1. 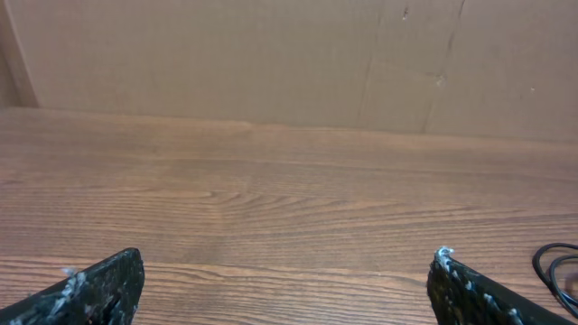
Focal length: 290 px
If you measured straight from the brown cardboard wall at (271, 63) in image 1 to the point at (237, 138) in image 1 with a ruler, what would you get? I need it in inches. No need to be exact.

6

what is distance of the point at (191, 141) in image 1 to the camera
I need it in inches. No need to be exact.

21

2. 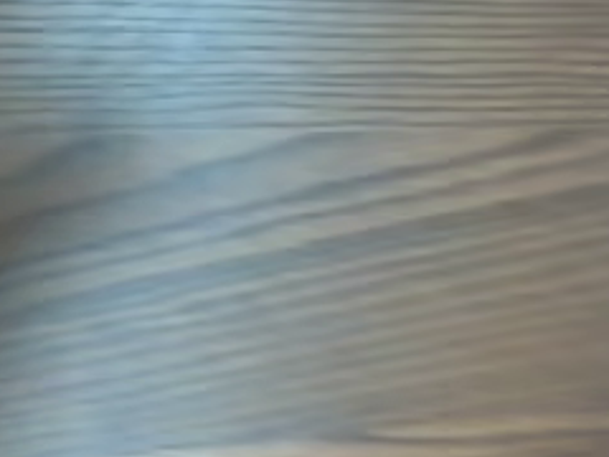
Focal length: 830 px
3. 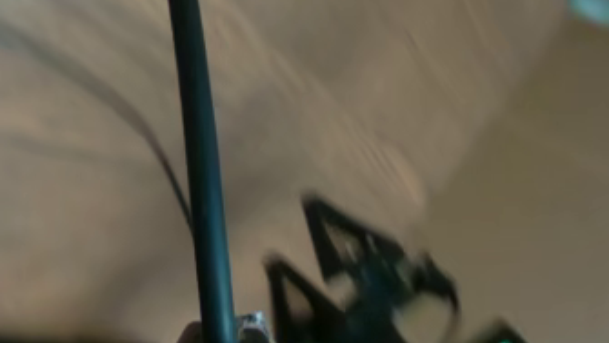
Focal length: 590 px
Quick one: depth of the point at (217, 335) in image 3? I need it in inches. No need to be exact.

3

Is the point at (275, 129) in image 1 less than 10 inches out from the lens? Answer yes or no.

No

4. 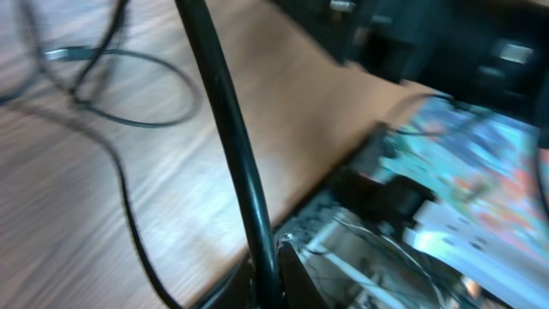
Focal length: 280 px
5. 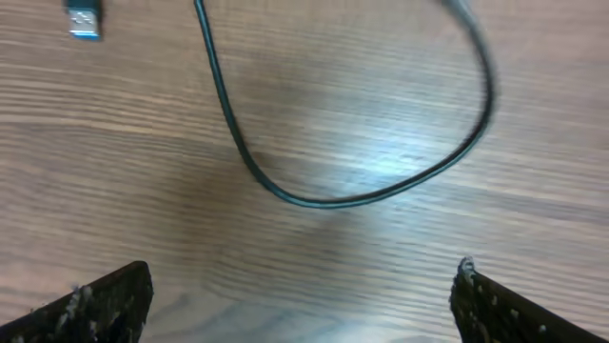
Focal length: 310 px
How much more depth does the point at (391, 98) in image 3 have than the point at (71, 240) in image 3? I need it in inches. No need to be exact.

10

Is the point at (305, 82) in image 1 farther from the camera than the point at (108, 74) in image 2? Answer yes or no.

Yes

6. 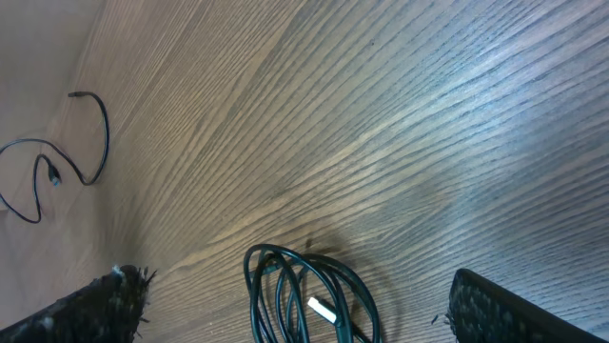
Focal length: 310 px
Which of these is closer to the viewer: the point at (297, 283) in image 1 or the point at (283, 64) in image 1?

point at (297, 283) in image 1

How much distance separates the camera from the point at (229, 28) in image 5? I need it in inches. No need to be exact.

7

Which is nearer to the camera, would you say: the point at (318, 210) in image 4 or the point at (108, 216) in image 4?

point at (108, 216) in image 4

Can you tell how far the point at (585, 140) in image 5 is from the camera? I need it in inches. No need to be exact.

7

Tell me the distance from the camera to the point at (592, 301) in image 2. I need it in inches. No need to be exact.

14

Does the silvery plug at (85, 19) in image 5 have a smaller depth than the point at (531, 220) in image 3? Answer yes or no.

Yes

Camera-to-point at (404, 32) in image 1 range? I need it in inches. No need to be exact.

21

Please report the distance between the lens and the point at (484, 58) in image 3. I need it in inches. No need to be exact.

35

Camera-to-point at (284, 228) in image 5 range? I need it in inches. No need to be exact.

7

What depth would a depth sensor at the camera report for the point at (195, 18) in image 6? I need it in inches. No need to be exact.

13

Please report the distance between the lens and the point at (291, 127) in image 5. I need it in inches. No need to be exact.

7

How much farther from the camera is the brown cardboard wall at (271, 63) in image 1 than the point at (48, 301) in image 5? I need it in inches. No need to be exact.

15

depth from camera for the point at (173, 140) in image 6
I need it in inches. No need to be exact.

15

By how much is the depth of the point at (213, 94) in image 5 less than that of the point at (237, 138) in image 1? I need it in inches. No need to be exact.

14

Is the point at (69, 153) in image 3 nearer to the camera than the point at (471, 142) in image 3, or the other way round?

point at (69, 153) in image 3

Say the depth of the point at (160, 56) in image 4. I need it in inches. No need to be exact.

12

